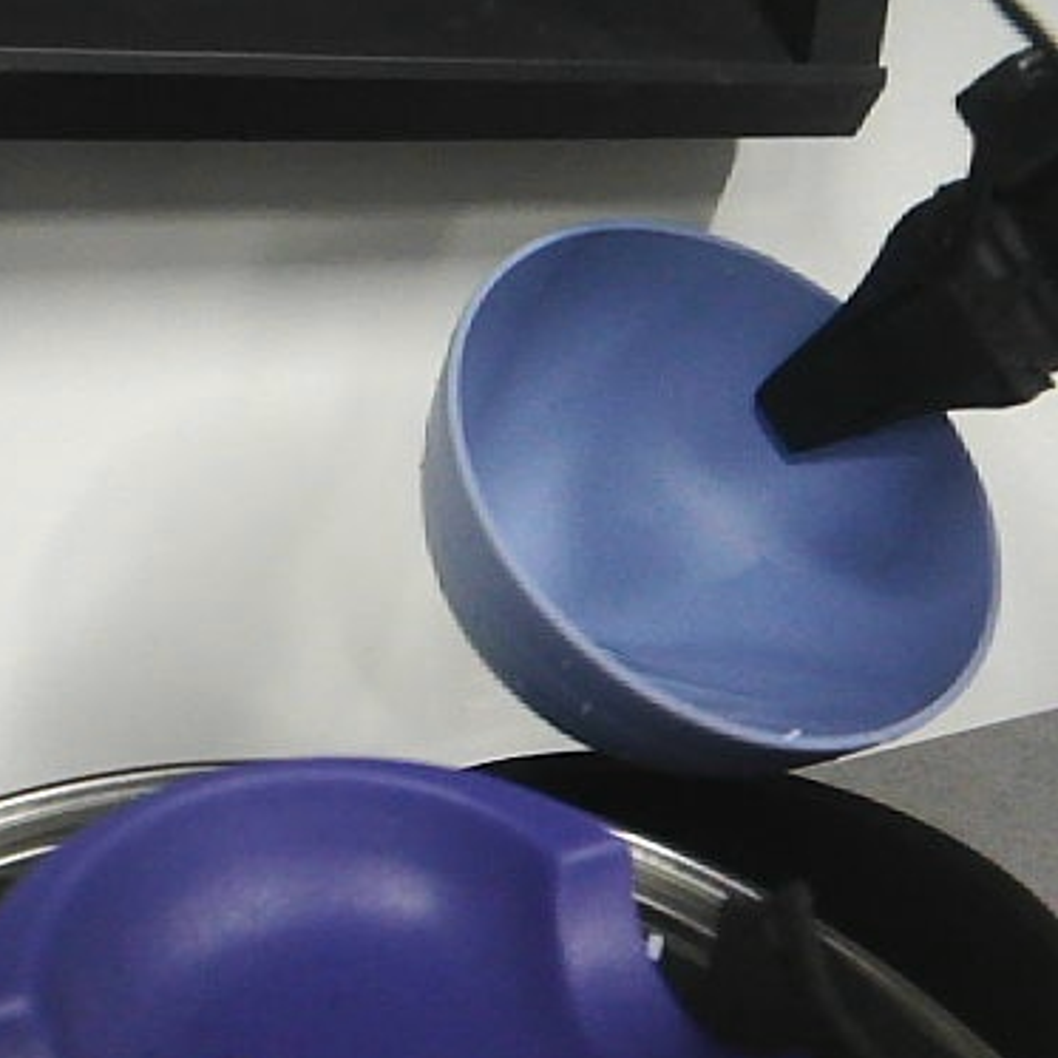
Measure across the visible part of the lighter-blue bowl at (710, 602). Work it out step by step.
True size ≈ 13.8 cm
Edge pixels: (480, 293), (901, 734)
Size in pixels = √((901 - 480)² + (734 - 293)²) = 610 px
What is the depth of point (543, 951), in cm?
9.8
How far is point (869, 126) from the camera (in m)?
0.585
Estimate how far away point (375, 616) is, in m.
0.556
